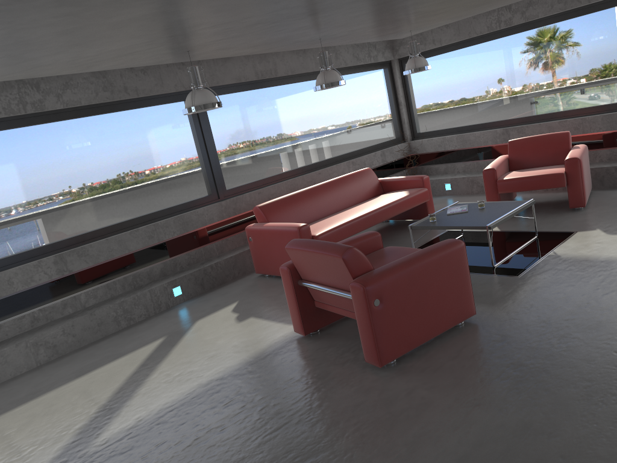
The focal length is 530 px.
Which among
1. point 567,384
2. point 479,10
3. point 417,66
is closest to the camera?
point 567,384

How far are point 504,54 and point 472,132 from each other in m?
1.32

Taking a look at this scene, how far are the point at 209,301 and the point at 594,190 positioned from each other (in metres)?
5.42

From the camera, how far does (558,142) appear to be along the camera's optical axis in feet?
23.6

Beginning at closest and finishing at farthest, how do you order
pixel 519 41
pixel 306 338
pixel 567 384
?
pixel 567 384
pixel 306 338
pixel 519 41

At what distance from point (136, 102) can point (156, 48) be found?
6.70ft

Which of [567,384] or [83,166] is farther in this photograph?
[83,166]

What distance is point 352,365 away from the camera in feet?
12.9

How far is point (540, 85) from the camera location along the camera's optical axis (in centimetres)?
812

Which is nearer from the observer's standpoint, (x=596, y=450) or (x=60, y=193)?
(x=596, y=450)

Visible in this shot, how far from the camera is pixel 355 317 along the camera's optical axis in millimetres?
4088

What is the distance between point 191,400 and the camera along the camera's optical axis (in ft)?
12.9

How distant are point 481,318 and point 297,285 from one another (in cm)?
150

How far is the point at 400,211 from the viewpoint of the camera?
7025 millimetres

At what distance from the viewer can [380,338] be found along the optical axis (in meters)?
3.68

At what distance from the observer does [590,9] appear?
287 inches

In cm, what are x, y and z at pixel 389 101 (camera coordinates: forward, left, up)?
(975, -148, 237)

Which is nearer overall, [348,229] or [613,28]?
[348,229]

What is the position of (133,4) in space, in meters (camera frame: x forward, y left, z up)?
(3.06, 1.00, 1.30)

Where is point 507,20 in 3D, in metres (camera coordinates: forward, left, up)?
(8.00, -2.97, 3.16)

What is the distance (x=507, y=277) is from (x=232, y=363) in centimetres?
262

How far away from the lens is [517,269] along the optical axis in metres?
5.09

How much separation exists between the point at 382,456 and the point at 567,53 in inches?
276
